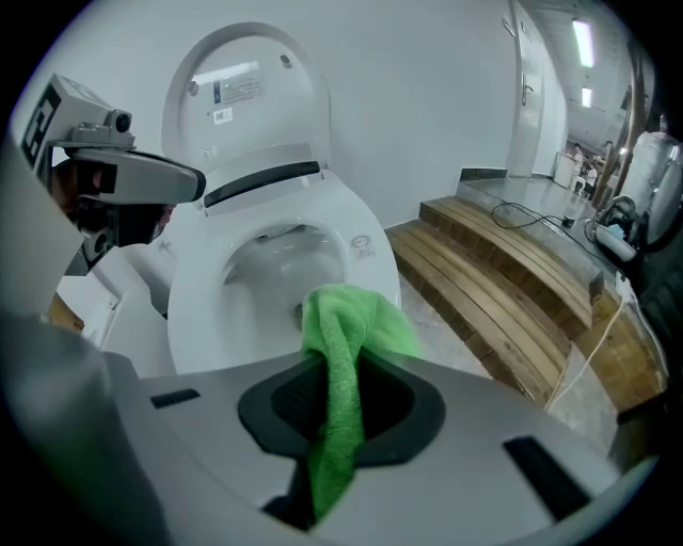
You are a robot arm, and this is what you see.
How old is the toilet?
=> Can't tell from the photo.
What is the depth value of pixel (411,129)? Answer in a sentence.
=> It's about 572 mm away.
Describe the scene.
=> A gripper holds a green cloth over a white toilet with its lid up. To the right are curved wooden steps leading to a raised floor, with cables and equipment nearby. A white wall stands behind, and a door and ceiling lights are visible farther back.
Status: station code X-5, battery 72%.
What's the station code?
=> The station code is X-5.
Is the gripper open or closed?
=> Closed, holding a cloth.
